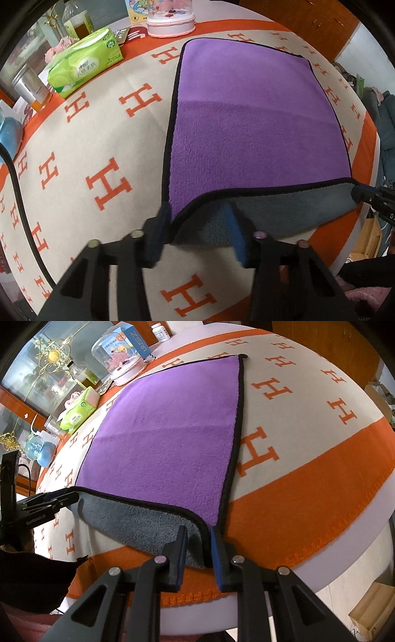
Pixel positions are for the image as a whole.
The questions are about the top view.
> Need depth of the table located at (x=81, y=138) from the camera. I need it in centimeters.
The camera is 15.6 centimeters from the table located at (x=81, y=138).
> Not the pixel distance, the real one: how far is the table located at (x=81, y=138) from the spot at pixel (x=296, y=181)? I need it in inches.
About 10.7 inches, straight-line.
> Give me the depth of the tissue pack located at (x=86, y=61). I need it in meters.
About 0.147 meters.
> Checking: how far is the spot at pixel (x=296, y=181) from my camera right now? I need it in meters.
Roughly 0.146 meters from the viewpoint.
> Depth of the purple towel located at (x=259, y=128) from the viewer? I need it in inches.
That's 6.4 inches.
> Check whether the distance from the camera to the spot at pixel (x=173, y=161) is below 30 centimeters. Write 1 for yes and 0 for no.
1
